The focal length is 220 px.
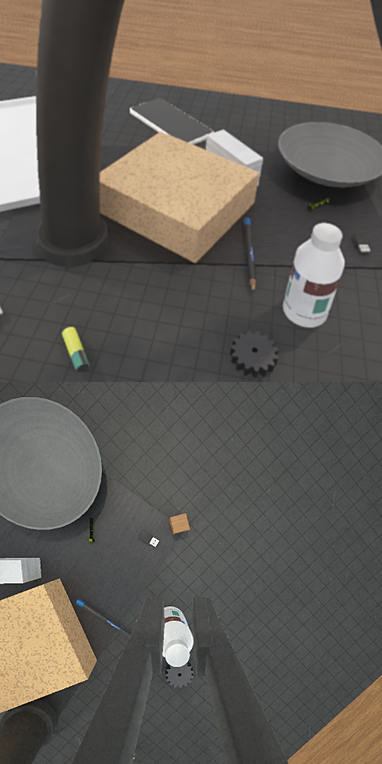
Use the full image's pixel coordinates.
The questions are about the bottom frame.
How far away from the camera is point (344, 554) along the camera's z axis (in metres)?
0.426

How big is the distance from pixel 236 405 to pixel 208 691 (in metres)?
0.495

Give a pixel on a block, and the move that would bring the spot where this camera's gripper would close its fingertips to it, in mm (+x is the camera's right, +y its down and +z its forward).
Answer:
(179, 524), offset (-12, -97, 215)

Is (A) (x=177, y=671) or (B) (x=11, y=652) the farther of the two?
(A) (x=177, y=671)

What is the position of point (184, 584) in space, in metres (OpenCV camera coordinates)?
(-0.014, 0.021, 0.381)

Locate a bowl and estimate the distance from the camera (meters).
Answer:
(36, 463), 0.309 meters

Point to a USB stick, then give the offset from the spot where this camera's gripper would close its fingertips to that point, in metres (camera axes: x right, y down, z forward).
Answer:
(148, 538), offset (-0.064, -0.077, 0.227)

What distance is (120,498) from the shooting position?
34.2cm

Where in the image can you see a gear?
(179,675)

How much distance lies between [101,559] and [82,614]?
0.100 m

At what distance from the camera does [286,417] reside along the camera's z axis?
37.5 cm

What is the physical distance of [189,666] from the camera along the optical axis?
39.0cm

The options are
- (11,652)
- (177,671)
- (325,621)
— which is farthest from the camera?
(325,621)

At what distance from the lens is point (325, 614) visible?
436mm

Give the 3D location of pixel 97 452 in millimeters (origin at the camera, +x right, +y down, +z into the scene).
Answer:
(-133, -168, 293)

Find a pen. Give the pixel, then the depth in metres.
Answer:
(103, 618), 0.353 metres

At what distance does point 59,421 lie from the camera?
294 millimetres

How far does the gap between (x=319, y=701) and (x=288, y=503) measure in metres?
0.389

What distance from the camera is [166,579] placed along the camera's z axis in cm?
37.4

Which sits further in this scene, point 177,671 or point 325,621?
point 325,621

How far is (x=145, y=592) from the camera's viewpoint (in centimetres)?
37.1

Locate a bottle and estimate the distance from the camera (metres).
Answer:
(176, 637), 0.281 metres

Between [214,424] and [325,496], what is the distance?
0.226m
